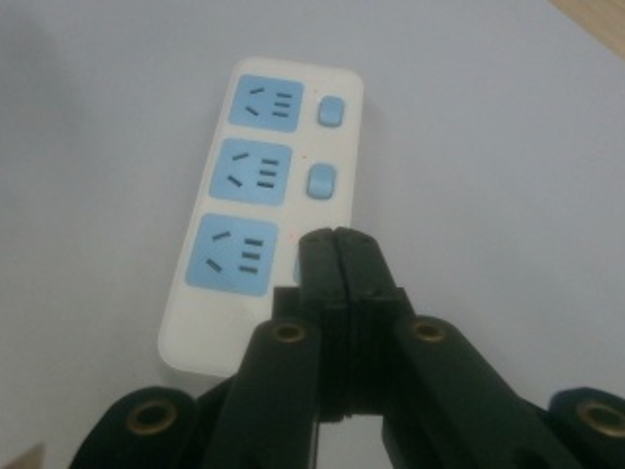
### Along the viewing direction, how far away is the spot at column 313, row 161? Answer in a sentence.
The spot at column 313, row 161 sits about 0.204 m away.

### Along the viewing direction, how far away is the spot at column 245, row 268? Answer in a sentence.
The spot at column 245, row 268 sits about 0.178 m away.

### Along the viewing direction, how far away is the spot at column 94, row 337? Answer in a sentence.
The spot at column 94, row 337 sits about 0.189 m away.

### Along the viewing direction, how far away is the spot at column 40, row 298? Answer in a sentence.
The spot at column 40, row 298 sits about 0.194 m away.

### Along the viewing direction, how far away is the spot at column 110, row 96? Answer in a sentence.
The spot at column 110, row 96 sits about 0.245 m away.

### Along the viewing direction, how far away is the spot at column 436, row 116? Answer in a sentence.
The spot at column 436, row 116 sits about 0.260 m away.

